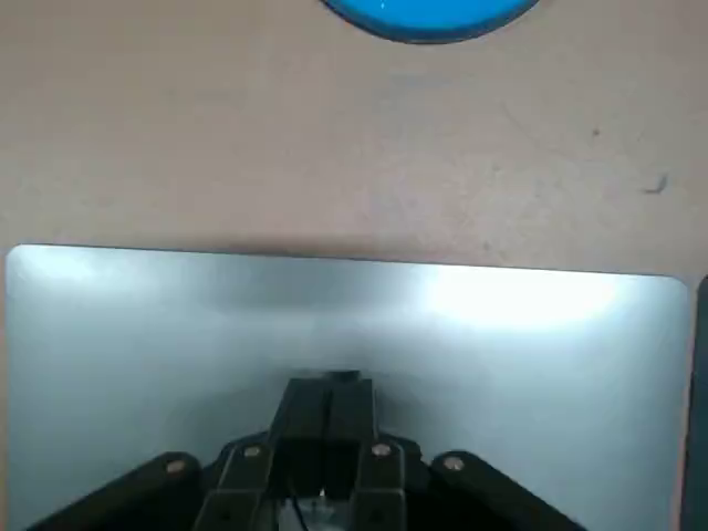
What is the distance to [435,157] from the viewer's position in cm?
19.4

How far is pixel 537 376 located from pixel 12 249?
25.6 centimetres

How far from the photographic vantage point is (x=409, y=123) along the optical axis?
0.636ft

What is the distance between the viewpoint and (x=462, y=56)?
19.1 centimetres

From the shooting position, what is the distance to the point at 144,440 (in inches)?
7.98

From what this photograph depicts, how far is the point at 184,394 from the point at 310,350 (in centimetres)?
6.4

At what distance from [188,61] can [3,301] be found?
14.7 centimetres

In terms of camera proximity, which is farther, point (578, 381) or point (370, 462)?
point (578, 381)

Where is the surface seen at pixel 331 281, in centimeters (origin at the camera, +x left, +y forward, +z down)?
(1.2, 19.4, 0.5)

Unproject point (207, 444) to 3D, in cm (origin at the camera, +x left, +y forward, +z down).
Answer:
(7.1, 20.1, 8.2)

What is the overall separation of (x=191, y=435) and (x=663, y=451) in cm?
21.7

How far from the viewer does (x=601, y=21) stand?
0.188m

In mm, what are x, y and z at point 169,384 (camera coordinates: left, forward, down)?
(88, 200, 54)

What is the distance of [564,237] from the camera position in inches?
7.63

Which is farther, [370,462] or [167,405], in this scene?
[167,405]

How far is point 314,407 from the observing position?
0.126 m

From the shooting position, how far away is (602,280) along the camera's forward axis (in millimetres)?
189

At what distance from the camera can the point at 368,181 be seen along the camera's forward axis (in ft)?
0.643

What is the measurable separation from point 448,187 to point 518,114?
1.77 inches

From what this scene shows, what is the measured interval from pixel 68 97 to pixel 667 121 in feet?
0.903
